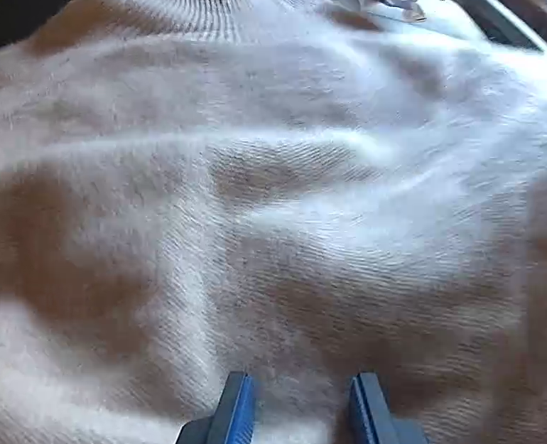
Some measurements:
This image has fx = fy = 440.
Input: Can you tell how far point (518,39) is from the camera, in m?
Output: 0.764 m
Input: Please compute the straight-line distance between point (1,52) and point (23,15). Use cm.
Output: 7.1 cm
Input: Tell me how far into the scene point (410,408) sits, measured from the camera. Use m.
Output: 0.108 m
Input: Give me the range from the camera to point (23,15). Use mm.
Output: 302 mm
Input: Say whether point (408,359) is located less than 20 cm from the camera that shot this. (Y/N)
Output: Y
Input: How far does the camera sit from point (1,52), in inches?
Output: 10.2 in
